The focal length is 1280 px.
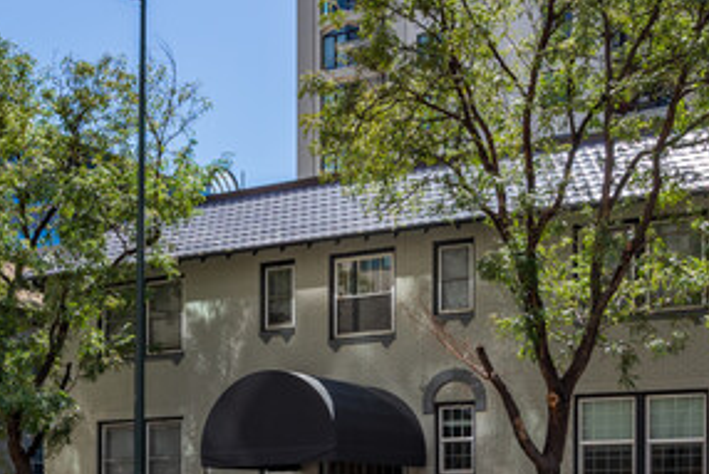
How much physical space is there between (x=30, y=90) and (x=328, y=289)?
6.39 m

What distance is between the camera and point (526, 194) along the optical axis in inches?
673

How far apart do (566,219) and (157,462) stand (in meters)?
9.39

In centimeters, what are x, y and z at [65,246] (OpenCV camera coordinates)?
(-497, 15, 2177)

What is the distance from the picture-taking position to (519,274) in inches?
674

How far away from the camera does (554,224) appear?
20.1m

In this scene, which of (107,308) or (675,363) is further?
(107,308)

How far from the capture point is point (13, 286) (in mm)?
21683

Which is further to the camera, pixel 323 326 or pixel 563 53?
pixel 323 326

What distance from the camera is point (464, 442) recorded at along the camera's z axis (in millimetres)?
22039

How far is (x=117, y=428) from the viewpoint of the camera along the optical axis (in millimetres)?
25563

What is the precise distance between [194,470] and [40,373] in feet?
12.2

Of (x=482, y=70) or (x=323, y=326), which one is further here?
(x=323, y=326)

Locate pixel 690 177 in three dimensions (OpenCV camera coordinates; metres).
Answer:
(4.80, -0.82, 19.27)

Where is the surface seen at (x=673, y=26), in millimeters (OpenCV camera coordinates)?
(4057, -2676, 17384)

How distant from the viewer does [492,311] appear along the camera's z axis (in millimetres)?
22077

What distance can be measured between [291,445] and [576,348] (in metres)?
4.83

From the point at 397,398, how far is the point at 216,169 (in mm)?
5197

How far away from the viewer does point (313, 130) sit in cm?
1915

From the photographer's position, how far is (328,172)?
19.9 meters

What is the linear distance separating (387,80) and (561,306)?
4.00 m
